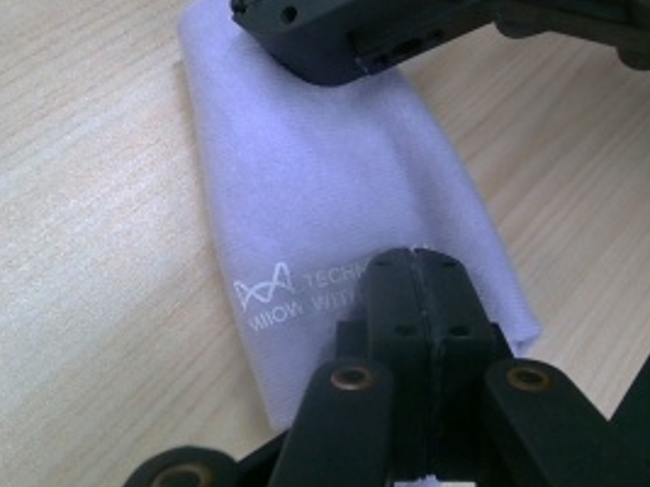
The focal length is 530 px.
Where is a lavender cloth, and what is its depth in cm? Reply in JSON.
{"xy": [339, 181], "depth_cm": 9.5}
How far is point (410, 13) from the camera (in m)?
0.089
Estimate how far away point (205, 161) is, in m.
0.093
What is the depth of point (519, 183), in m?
0.151
